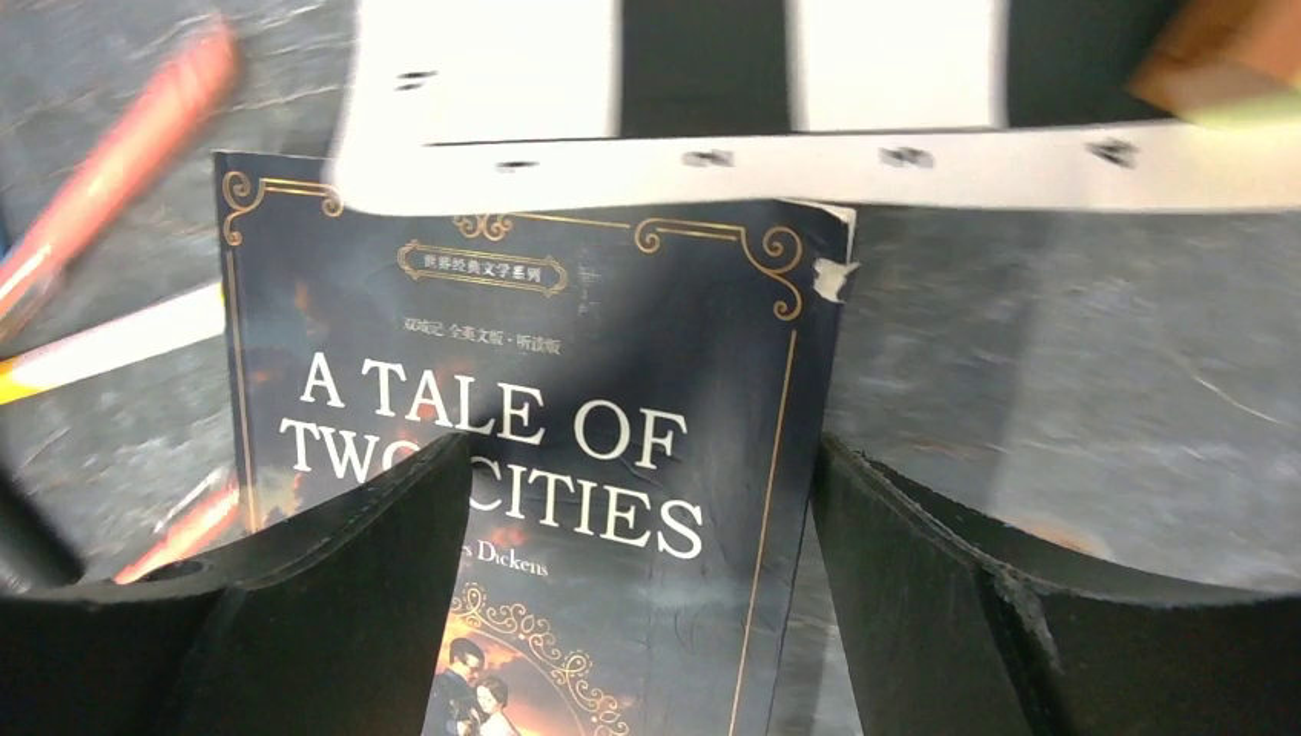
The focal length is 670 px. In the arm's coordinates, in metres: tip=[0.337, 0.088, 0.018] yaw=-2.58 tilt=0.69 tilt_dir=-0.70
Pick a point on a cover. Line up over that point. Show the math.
Cover: pixel (537, 414)
Spot straight below the gripper: (640, 444)
Offset right in the image ≈ -0.021 m
Offset up in the image ≈ 0.007 m
Image right, in the arm's axes = (cos(yaw), sin(yaw)) = (cos(-2.58), sin(-2.58)) = (-0.846, -0.533)
Image up, in the arm's axes = (-sin(yaw), cos(yaw)) = (0.533, -0.846)
Move = offset right × image right + offset up × image up = -0.021 × (-0.846, -0.533) + 0.007 × (0.533, -0.846) = (0.021, 0.005) m
New position = tip + move = (0.337, 0.088) + (0.021, 0.005) = (0.358, 0.093) m
Distance to move = √(0.021² + 0.005²) = 0.022 m
Lined up already (within 0.02 m)? 0.022 ≥ 0.02, so no
